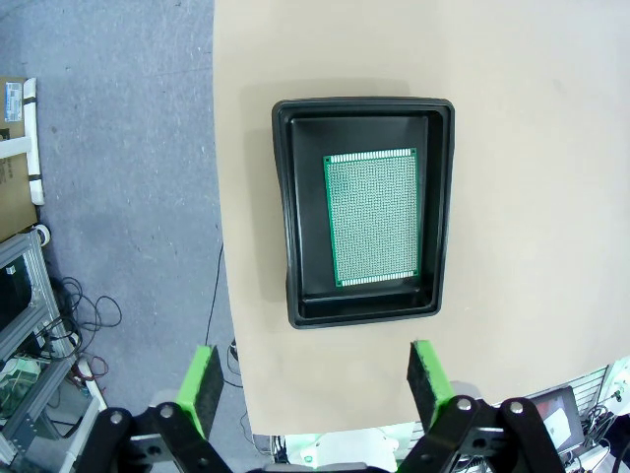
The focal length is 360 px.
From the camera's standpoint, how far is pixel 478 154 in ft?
0.967

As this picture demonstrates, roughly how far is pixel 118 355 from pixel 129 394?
25.2 cm

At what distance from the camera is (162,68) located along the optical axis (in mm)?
986

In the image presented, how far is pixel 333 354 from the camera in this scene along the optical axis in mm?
355

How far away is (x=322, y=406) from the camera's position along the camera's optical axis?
380mm

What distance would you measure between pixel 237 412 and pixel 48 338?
916mm

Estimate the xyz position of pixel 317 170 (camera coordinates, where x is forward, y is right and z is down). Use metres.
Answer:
(0.285, 0.002, -0.057)

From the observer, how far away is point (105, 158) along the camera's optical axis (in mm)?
1068

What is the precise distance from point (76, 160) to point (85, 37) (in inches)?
17.68

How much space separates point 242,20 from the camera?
241 millimetres

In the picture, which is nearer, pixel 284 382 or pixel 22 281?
pixel 284 382

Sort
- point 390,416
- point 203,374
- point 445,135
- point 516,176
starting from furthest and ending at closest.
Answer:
point 390,416
point 516,176
point 445,135
point 203,374

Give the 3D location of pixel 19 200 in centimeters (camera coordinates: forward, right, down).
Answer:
(96.3, -108.5, -14.6)

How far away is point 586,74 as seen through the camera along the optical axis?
27.1 centimetres

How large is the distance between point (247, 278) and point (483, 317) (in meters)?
0.258

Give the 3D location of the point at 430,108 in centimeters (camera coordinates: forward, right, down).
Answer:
(24.7, 8.7, -10.0)

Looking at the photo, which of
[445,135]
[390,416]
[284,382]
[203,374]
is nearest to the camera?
[203,374]

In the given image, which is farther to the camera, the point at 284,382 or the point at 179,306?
the point at 179,306

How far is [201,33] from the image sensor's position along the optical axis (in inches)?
37.79

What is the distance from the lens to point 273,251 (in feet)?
1.019

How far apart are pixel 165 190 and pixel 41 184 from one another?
0.538 m

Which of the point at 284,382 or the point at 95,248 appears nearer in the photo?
the point at 284,382

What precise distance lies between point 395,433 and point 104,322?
4.143 ft
